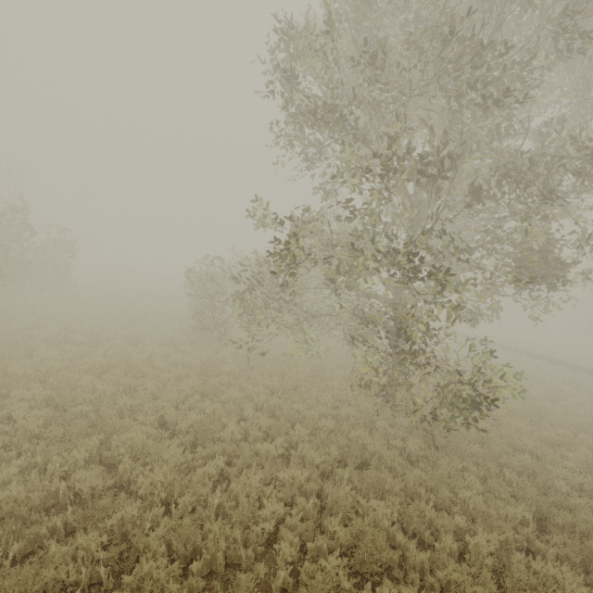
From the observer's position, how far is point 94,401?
8227 mm

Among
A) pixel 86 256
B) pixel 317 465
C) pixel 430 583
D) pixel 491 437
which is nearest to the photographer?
pixel 430 583

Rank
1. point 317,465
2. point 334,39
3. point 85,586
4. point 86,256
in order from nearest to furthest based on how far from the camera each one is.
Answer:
point 85,586 < point 334,39 < point 317,465 < point 86,256

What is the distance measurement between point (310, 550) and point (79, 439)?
17.1 feet

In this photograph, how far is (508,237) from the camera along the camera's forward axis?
797 cm

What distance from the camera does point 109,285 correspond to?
2773 centimetres

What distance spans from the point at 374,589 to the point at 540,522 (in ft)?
15.2

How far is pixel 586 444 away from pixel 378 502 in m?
9.45

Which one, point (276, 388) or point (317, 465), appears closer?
point (317, 465)

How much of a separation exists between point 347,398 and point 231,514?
632 cm

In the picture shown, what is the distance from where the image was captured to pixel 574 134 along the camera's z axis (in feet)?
20.0

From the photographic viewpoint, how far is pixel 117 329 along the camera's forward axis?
15.2m

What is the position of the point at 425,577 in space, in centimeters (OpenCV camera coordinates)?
(197, 429, 452)

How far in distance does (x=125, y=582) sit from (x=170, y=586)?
544mm

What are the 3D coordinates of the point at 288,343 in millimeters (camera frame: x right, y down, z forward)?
(-466, 2769, 17547)

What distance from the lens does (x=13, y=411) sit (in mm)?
6906

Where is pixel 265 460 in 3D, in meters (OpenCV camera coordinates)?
(-0.71, 3.76, 6.77)

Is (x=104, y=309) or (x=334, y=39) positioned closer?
(x=334, y=39)

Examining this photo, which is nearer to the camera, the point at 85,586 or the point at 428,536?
the point at 85,586

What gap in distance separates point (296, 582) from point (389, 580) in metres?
1.52

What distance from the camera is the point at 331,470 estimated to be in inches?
272

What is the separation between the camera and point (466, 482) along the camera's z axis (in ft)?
22.3
